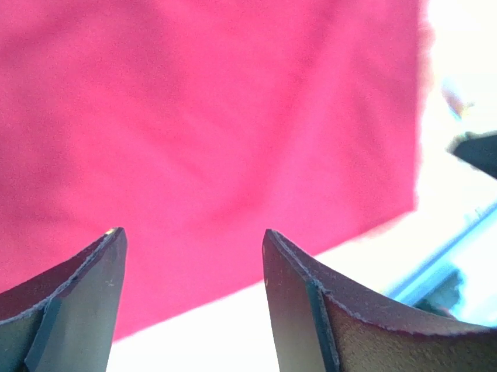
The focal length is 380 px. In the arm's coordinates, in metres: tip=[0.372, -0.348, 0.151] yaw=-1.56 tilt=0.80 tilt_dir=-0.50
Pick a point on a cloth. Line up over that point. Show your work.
Cloth: at (181, 108)
Going straight down, the gripper lands at: (105, 180)
Gap right in the picture ≈ 0.060 m
Gap up in the picture ≈ 0.052 m
Picture right, in the arm's axes = (cos(yaw), sin(yaw)) = (cos(-1.56), sin(-1.56)) = (0.011, -1.000)
Picture up, in the arm's axes = (-sin(yaw), cos(yaw)) = (1.000, 0.011)
Move = gap right × picture right + gap up × picture up = 0.060 × (0.011, -1.000) + 0.052 × (1.000, 0.011) = (0.053, -0.059) m
Target = tip + move = (0.372, -0.348) + (0.053, -0.059) = (0.425, -0.407) m
Distance to move = √(0.053² + (-0.059)²) = 0.079 m
Already lined up (within 0.02 m)? 0.079 ≥ 0.02, so no
